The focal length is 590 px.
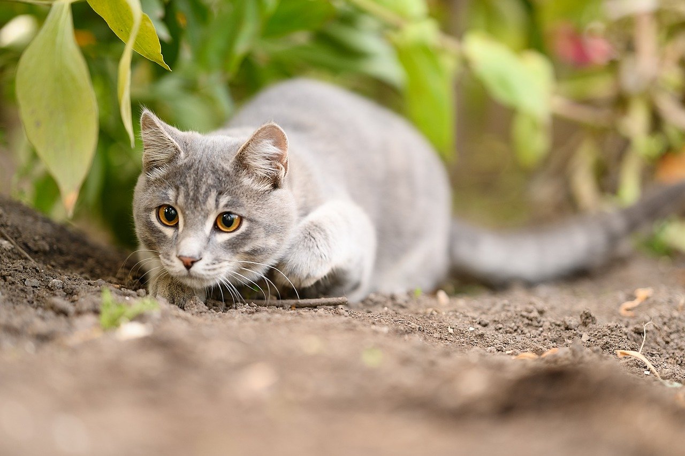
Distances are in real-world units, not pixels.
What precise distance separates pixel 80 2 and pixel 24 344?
1916 mm

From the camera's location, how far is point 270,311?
200 centimetres

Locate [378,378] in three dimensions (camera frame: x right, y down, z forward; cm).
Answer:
(8, 33, 128)

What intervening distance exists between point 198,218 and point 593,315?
1.51 metres

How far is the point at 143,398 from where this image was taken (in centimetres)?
117

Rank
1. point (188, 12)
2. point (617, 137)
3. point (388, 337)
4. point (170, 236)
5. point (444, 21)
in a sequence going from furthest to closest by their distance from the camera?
point (444, 21), point (617, 137), point (188, 12), point (170, 236), point (388, 337)

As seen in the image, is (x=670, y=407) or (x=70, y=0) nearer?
(x=670, y=407)

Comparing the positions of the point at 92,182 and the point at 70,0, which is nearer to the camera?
the point at 70,0

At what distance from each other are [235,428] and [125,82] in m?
1.07

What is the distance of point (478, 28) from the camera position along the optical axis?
4793 mm

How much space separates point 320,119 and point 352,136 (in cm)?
20

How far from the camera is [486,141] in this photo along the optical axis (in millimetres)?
6254

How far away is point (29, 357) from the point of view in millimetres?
1320

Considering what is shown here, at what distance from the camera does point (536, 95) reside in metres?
3.64

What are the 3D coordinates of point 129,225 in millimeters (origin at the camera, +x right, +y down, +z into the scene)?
(-1203, -14, 3326)

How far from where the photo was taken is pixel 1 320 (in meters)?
1.48

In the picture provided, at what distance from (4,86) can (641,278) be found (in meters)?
3.83

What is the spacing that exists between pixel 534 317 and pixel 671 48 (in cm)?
280

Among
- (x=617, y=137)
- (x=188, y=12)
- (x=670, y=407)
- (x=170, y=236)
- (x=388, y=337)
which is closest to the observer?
(x=670, y=407)

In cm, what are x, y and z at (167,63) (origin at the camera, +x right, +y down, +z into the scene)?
(-81, -76, 275)

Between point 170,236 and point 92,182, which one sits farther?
point 92,182

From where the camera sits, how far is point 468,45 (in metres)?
3.70

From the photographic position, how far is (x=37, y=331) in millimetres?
1448
